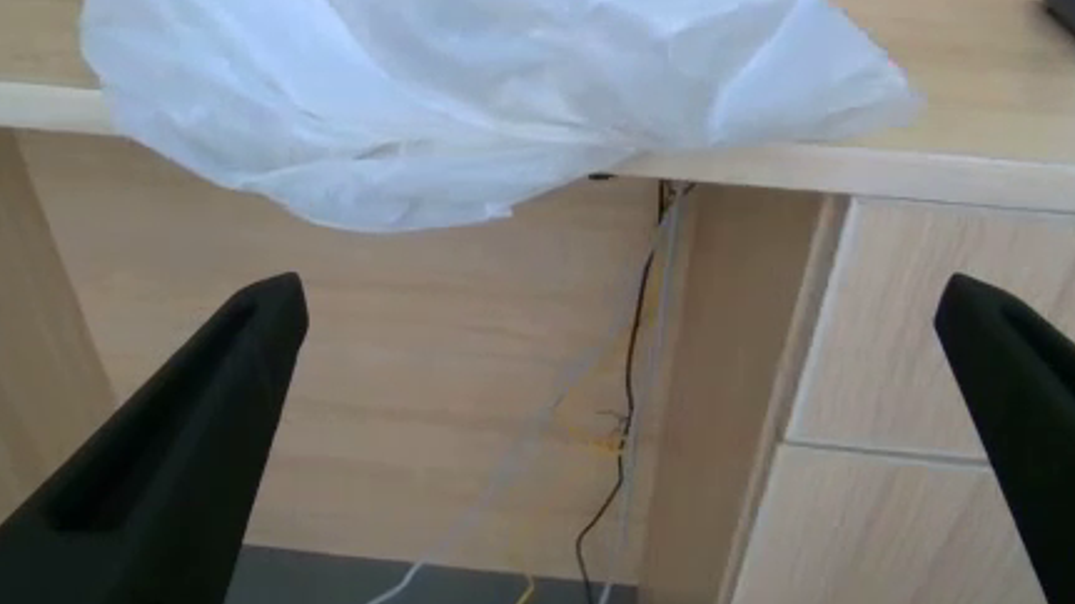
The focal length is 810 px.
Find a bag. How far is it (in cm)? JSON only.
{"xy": [387, 88], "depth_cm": 23.9}
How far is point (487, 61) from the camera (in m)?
0.224
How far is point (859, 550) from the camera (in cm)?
43.3
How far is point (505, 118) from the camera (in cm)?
23.4
